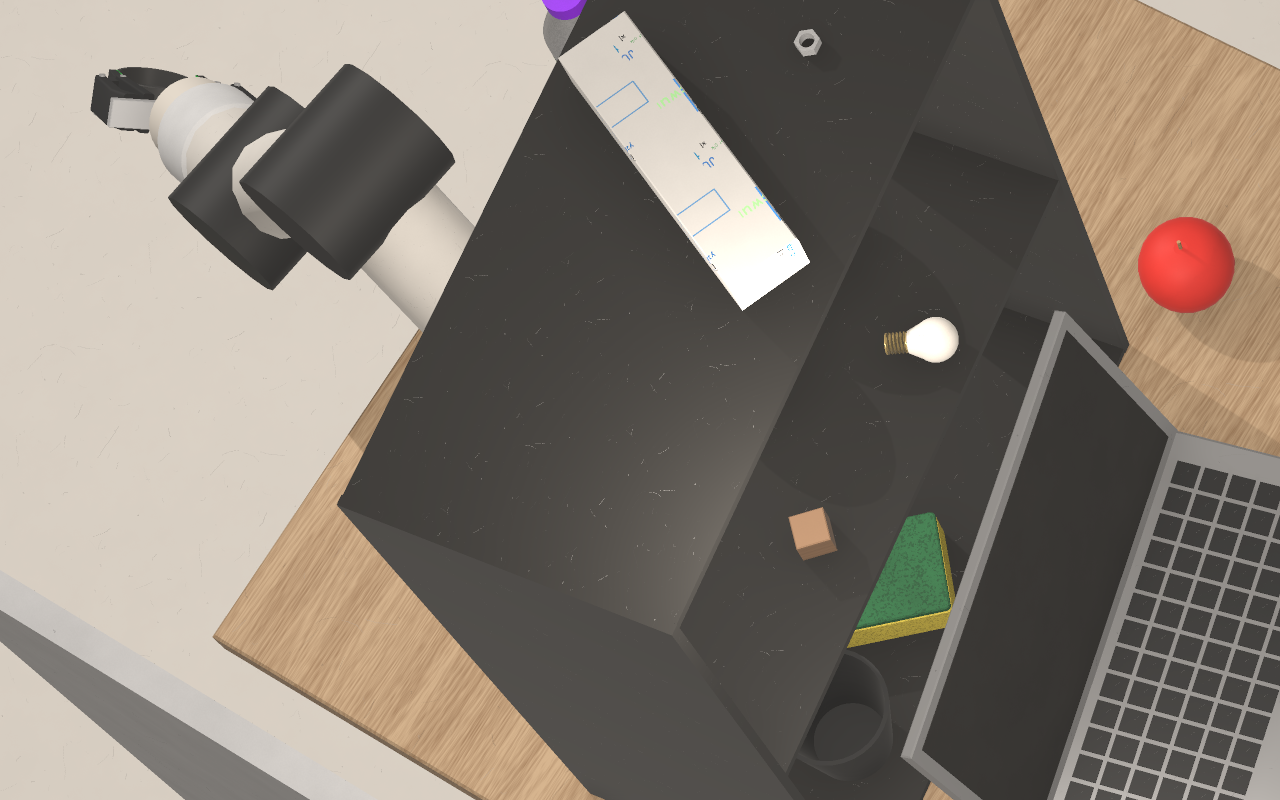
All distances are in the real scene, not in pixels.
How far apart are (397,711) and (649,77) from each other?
2.308 ft

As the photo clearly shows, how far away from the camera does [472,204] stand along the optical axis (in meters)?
4.27

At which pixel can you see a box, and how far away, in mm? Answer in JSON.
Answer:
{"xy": [684, 160], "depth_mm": 2546}

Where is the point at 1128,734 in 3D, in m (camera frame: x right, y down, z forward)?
(0.316, 0.216, 2.990)

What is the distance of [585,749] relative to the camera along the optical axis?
9.607 feet

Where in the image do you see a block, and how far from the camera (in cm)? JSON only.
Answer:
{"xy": [813, 533], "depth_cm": 276.9}

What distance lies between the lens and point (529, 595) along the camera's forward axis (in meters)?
2.55

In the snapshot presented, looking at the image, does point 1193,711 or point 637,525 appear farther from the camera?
point 1193,711

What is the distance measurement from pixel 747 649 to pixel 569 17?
0.53m

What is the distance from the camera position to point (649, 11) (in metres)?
2.62

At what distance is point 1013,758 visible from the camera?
9.628 feet

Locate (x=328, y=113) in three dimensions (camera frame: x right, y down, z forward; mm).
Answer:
(-191, -176, 2838)

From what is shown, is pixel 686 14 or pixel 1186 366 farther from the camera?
pixel 1186 366

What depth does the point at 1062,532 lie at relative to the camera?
2947 millimetres

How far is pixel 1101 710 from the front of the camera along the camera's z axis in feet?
9.84

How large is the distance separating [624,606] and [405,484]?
0.15 metres

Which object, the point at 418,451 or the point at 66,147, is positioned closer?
the point at 418,451

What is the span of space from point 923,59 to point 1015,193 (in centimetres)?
28.5

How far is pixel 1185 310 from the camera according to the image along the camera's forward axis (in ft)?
10.07
